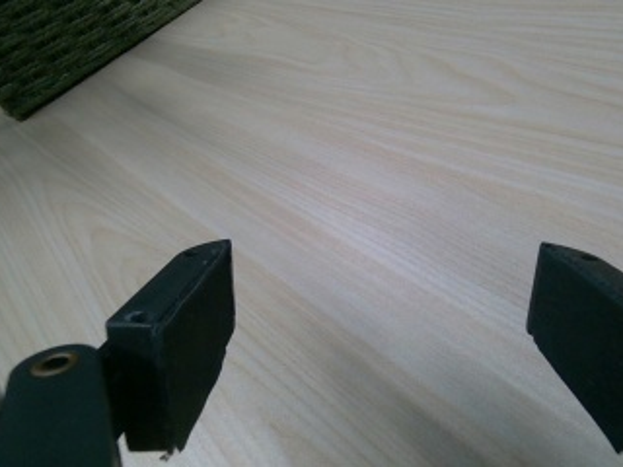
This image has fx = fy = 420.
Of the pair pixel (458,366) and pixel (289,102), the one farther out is pixel (289,102).
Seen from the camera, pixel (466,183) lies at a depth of 17.0 centimeters.
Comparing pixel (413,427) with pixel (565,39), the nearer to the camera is pixel (413,427).
